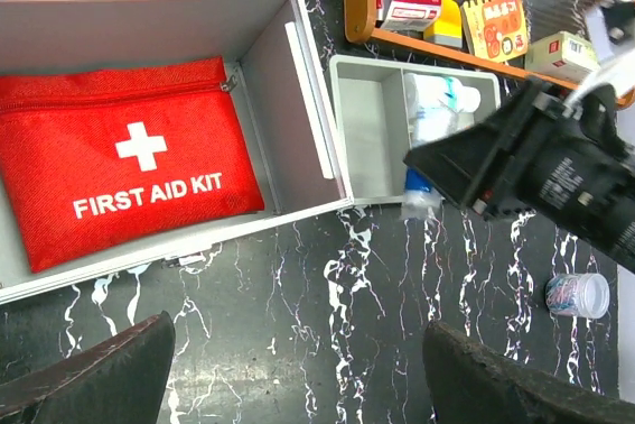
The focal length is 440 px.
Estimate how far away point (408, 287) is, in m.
0.494
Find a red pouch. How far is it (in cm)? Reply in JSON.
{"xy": [111, 157], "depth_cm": 31.9}
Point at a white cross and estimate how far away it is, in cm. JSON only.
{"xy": [141, 146], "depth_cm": 32.9}
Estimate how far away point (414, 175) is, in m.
0.376
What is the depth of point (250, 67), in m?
0.385
